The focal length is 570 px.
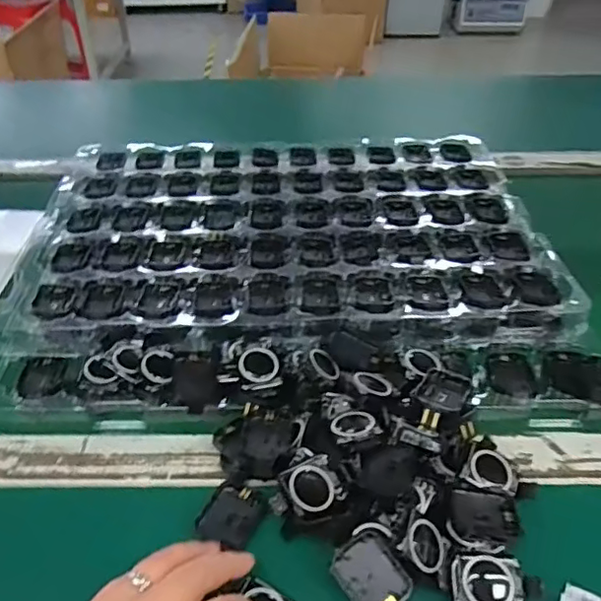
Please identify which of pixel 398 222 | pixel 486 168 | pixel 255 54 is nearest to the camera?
pixel 398 222

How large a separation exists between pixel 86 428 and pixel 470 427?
28.0 cm

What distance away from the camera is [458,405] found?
405mm

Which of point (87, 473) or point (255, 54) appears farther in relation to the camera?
point (255, 54)

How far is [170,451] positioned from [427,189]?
1.310 feet

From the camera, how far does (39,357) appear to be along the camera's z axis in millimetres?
462

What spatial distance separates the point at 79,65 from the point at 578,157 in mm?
2332

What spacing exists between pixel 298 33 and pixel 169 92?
0.524 metres

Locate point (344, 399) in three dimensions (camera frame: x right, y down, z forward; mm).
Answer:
(31, 71, 415)

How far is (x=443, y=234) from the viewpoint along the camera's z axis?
1.878ft

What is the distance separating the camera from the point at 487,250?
55.5 cm

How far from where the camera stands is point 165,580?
0.286 meters

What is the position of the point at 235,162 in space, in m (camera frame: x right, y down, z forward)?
(-0.078, -0.167, 0.683)

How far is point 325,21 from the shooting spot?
6.766 feet

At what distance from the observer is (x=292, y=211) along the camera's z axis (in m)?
0.601

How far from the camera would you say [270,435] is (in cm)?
39.4

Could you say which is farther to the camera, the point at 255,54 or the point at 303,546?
the point at 255,54

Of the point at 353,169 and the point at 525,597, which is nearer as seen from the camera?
the point at 525,597

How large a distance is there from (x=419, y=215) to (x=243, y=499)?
1.147 ft

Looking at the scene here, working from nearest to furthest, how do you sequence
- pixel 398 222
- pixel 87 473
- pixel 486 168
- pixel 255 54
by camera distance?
pixel 87 473 < pixel 398 222 < pixel 486 168 < pixel 255 54

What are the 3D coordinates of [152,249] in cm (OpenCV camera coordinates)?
(-14.4, -4.9, 54.9)

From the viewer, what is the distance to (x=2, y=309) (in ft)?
1.601

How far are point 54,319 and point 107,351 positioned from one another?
0.063m
